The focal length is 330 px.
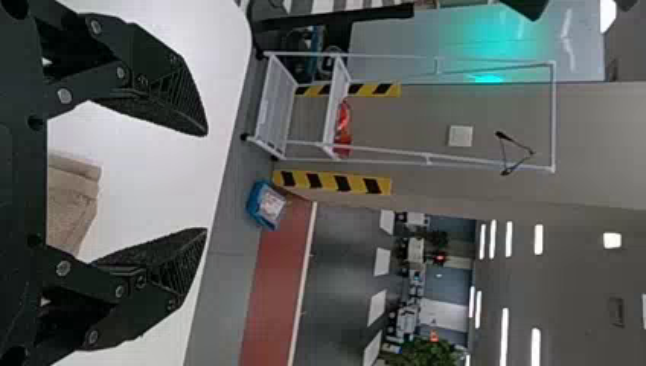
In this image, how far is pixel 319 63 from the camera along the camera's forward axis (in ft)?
7.596

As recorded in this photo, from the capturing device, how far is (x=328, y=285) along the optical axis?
3750mm

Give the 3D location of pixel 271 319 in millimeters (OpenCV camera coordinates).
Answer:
(-388, 1045, 2494)

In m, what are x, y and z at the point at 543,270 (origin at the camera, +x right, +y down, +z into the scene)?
(3.446, 1.396, 5.121)

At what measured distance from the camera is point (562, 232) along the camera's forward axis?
447.8 cm

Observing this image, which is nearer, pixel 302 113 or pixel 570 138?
pixel 570 138

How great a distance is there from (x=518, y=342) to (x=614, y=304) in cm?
361.4

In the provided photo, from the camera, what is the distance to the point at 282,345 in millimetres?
2696

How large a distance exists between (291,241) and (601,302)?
3.205 meters

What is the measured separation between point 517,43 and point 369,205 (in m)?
1.416

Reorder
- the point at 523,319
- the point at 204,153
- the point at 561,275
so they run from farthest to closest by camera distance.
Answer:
the point at 523,319 > the point at 561,275 > the point at 204,153

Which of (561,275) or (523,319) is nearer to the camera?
(561,275)

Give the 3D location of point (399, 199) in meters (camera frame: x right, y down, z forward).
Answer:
(0.487, 0.111, 2.099)

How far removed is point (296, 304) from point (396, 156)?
1689 mm

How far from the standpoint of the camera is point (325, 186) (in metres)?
2.125

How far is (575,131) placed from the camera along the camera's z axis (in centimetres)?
169.9

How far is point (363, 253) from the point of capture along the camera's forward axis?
17.404 feet

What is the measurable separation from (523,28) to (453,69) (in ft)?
1.567

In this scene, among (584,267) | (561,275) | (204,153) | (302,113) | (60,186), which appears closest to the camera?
(60,186)

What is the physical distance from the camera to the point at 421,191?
1.896 m

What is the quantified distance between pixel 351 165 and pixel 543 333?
15.729 ft

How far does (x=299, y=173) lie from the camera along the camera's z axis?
84.75 inches
